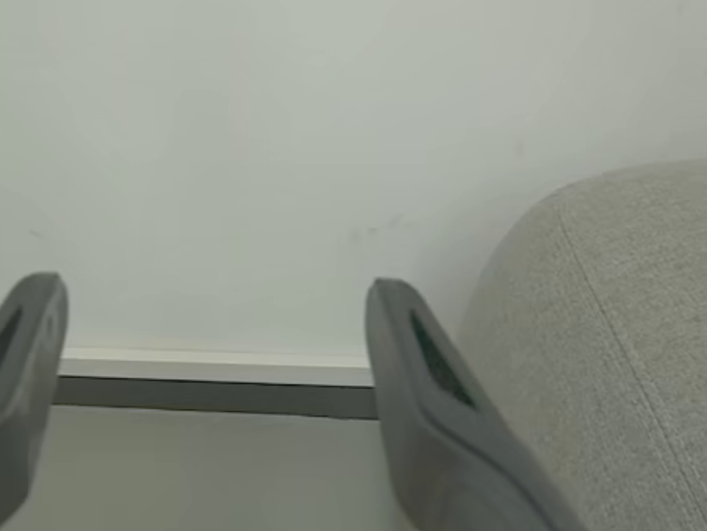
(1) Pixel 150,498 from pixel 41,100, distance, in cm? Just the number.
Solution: 35.4
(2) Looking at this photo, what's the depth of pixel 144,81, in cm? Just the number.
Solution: 55.6
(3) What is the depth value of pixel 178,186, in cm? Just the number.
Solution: 60.7
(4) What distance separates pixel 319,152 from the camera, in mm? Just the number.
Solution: 593
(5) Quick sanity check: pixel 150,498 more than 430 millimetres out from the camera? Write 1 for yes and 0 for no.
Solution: 1
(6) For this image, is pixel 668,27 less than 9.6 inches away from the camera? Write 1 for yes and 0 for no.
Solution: 0
